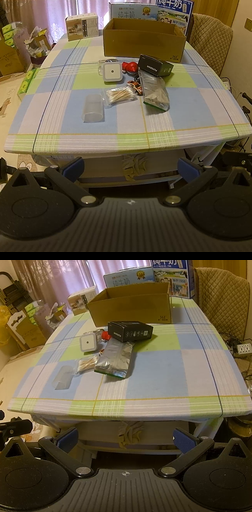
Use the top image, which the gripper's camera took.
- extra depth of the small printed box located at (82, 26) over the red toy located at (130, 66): 166 mm
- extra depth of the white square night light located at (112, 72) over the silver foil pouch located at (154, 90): 69 mm
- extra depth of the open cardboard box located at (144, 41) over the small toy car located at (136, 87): 73 mm
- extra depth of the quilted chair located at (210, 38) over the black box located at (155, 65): 387 mm
